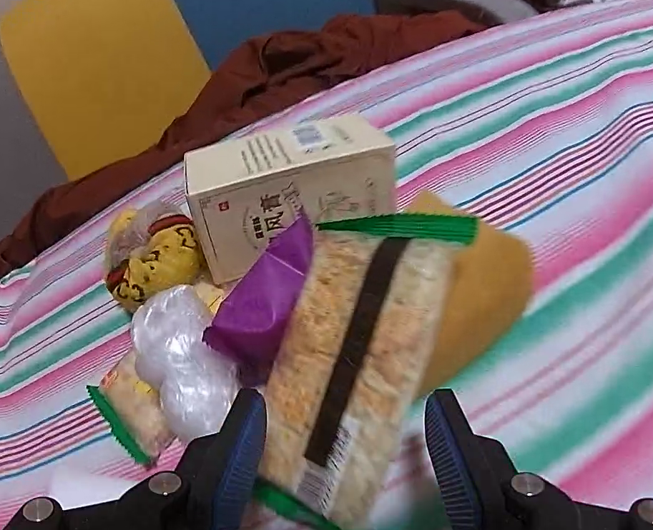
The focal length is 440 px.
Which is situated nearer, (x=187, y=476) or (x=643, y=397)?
(x=187, y=476)

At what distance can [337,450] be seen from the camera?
123 mm

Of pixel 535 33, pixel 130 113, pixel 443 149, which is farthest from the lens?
pixel 130 113

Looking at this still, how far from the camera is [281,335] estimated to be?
0.15 meters

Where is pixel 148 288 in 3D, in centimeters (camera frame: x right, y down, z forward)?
(-8.6, 1.1, 20.1)

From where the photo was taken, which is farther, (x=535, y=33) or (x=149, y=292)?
(x=535, y=33)

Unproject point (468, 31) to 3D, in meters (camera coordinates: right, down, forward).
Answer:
(0.178, -0.303, 0.485)

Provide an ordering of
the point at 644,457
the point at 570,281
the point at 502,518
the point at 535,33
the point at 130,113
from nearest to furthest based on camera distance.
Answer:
the point at 502,518, the point at 644,457, the point at 570,281, the point at 535,33, the point at 130,113

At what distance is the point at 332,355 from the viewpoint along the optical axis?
0.14 metres

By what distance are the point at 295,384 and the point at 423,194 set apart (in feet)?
0.31

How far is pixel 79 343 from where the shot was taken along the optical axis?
252mm

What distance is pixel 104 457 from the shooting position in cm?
18.0

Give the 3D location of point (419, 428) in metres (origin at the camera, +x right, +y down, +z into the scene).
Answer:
(0.033, 0.058, 0.145)

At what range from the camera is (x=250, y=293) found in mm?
159

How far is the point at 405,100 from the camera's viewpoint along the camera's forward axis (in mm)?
323

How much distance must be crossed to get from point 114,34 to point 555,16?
0.78 metres

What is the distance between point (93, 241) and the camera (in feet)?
1.14

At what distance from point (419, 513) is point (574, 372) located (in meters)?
0.07

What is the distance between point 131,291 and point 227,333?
82 mm

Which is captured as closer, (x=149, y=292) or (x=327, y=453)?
(x=327, y=453)

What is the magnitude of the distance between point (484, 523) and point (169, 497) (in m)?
0.06

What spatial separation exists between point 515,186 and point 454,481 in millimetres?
174

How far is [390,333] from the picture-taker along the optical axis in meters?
0.13
